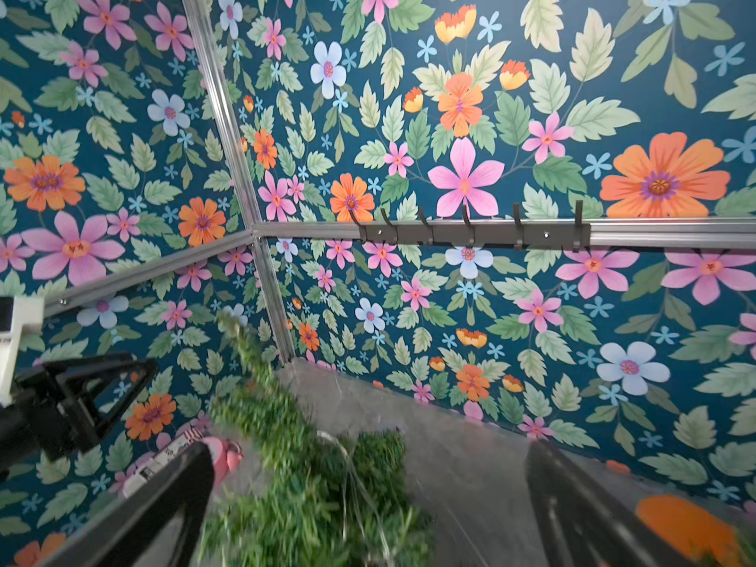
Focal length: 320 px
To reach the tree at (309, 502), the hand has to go left.
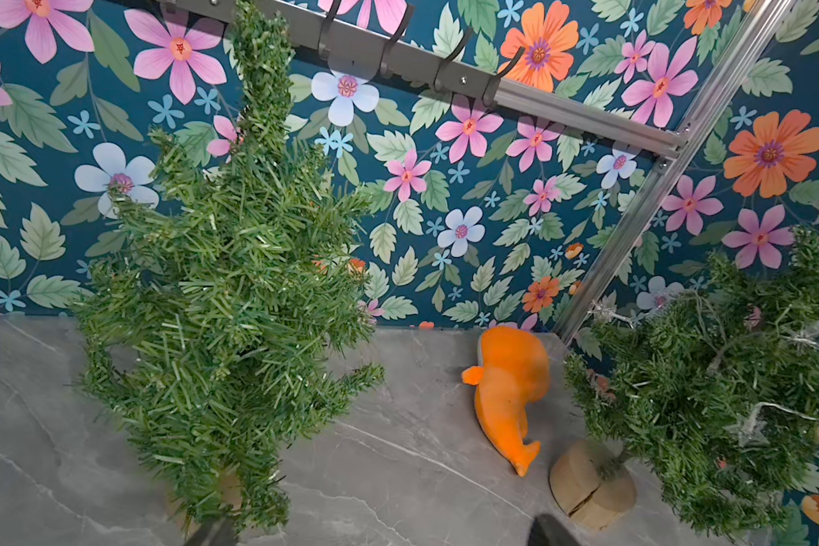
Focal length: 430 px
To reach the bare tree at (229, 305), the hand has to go left.
